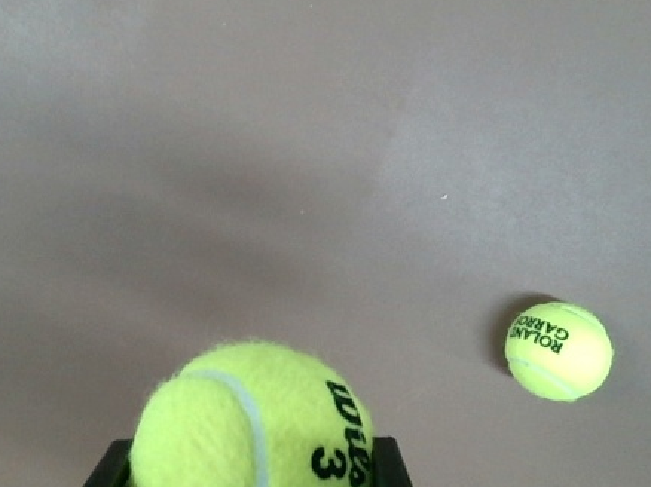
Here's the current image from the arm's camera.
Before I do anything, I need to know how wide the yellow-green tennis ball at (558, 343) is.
6.5cm

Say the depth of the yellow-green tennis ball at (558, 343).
37.3cm

